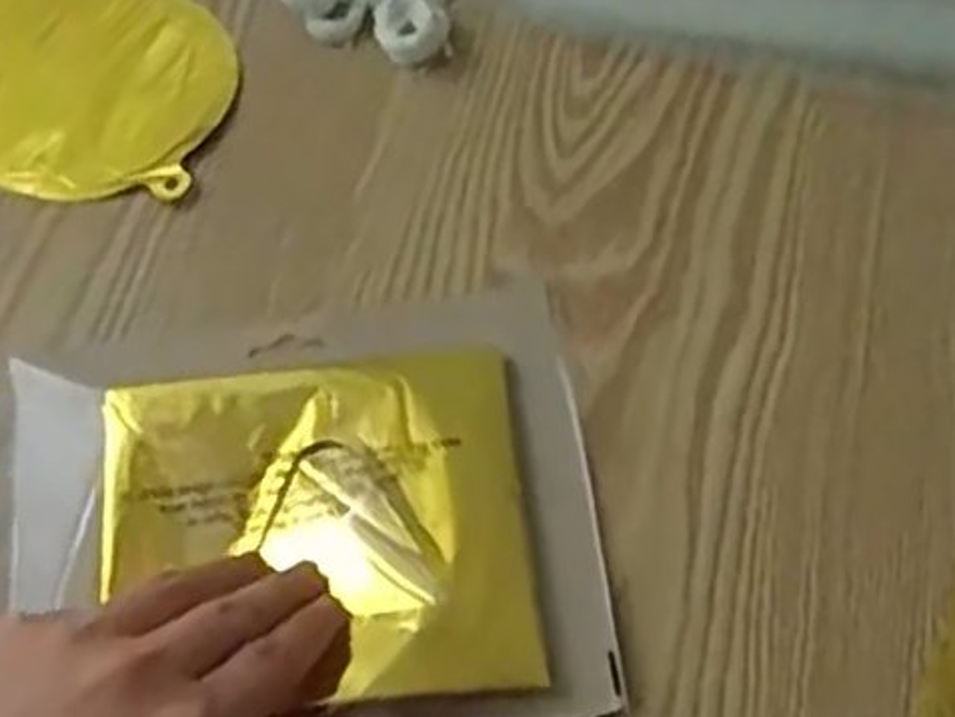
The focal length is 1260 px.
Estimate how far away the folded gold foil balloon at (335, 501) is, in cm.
41.8
